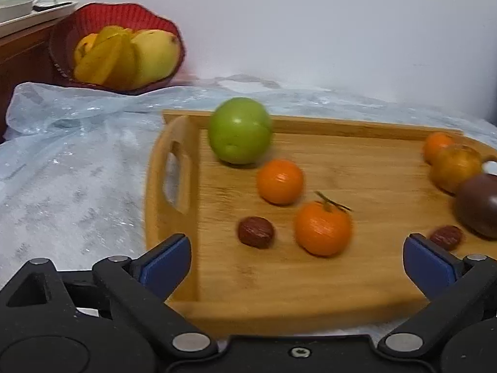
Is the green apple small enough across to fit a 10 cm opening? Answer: Yes.
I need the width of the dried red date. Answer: Approximately 2.6 cm.
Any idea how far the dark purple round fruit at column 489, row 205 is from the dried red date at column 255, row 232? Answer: Approximately 18.9 cm.
